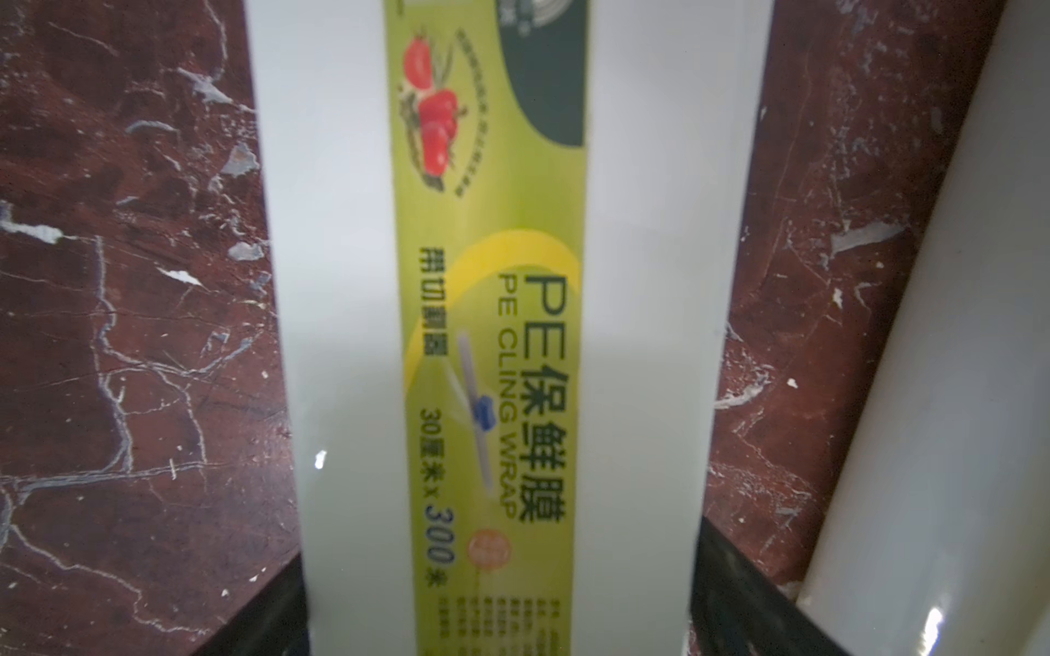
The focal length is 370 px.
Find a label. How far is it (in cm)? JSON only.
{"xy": [486, 62], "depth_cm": 5.7}
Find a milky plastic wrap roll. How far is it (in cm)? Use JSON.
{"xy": [927, 577], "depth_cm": 13.5}
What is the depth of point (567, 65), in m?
0.06
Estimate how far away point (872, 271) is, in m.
0.16
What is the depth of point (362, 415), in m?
0.07
